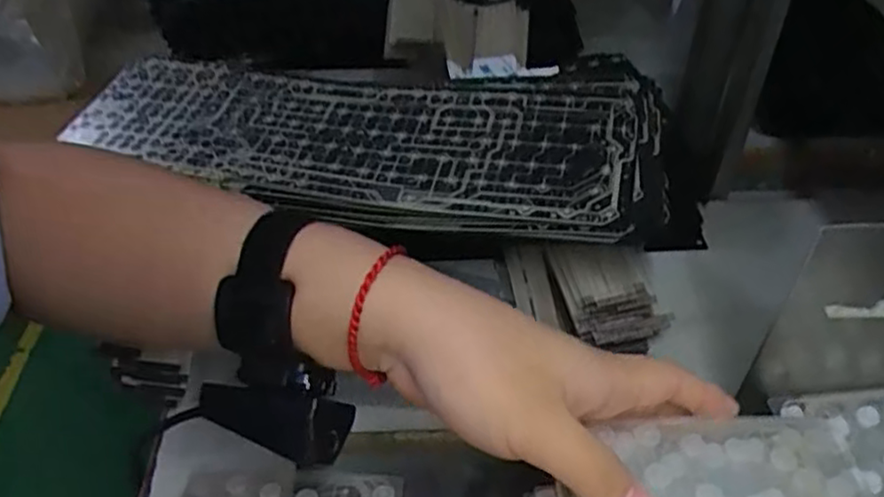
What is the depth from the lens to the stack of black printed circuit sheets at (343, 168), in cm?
45.8
